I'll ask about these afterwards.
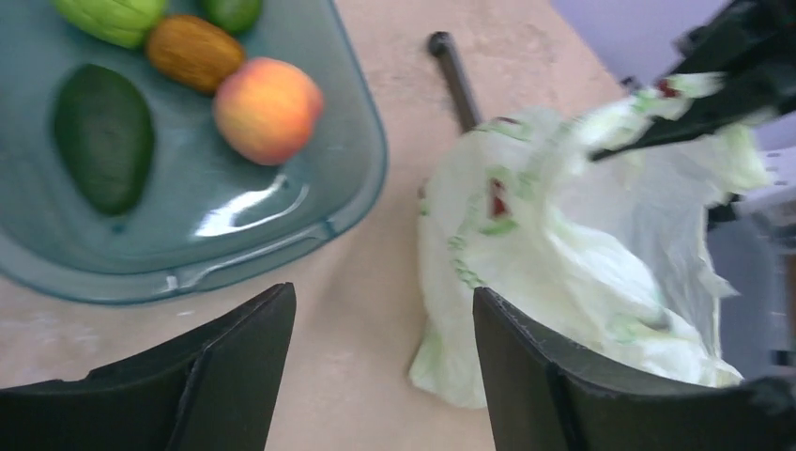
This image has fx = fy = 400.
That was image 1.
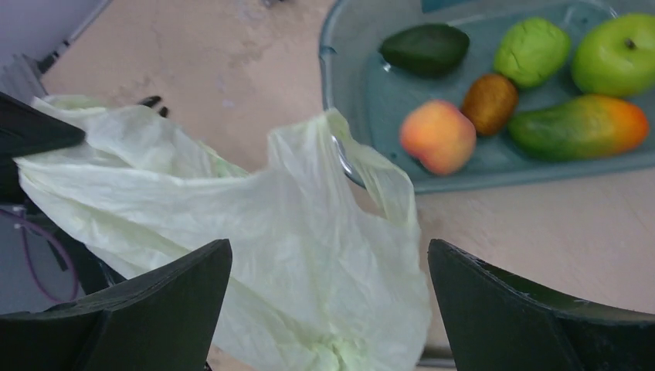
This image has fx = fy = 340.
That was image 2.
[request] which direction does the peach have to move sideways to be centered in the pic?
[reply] left
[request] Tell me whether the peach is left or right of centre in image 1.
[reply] left
